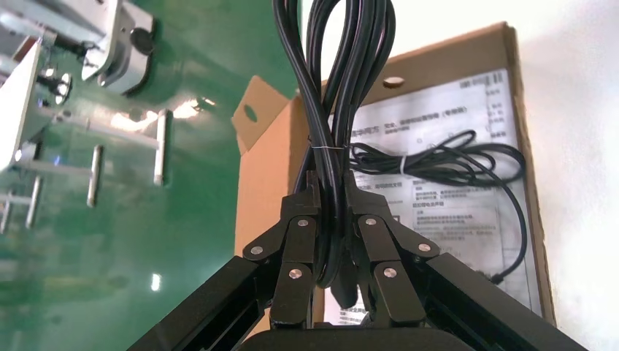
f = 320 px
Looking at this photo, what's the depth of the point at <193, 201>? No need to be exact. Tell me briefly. It's roughly 1.6 metres from the lens.
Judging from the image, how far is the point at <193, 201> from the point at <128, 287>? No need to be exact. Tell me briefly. It comes to 0.7 metres.
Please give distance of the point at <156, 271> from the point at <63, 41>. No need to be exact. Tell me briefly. I'd say 1.4 metres.
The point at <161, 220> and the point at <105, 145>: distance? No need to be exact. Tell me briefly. approx 0.9 metres
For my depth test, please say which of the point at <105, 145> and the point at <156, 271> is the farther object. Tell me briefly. The point at <105, 145> is further away.
